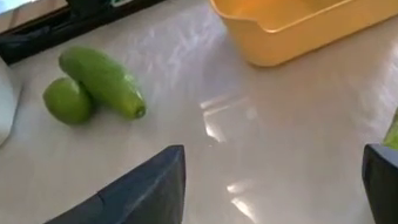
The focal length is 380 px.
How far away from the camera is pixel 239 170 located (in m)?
0.323

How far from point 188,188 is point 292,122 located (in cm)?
10.8

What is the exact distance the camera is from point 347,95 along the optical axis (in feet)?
1.082

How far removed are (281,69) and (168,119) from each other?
0.410 feet

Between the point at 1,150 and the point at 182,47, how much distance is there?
23.7cm

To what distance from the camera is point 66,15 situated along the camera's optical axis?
59.9 cm

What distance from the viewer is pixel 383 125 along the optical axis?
29.7 centimetres

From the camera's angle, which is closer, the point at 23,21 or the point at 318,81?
the point at 318,81

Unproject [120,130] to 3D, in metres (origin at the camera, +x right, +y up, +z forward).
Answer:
(-0.080, -0.019, 0.410)

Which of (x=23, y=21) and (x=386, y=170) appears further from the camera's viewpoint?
(x=23, y=21)

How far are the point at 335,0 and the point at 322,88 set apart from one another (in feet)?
0.425

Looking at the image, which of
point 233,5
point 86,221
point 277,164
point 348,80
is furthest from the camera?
point 233,5

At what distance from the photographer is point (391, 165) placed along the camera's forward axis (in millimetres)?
85

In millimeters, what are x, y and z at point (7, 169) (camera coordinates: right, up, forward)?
(-203, -61, 437)

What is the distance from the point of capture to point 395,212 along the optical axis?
0.274 feet

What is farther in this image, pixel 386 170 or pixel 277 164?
pixel 277 164

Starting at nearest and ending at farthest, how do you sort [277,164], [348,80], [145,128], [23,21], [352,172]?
[352,172] → [277,164] → [348,80] → [145,128] → [23,21]

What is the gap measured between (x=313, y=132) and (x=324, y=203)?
66 millimetres

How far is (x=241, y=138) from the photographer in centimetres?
34.4

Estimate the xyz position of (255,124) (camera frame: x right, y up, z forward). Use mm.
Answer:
(53, -11, 349)

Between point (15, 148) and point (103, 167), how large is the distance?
0.439 feet

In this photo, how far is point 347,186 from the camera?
0.278 meters

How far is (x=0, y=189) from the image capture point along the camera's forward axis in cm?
42.0
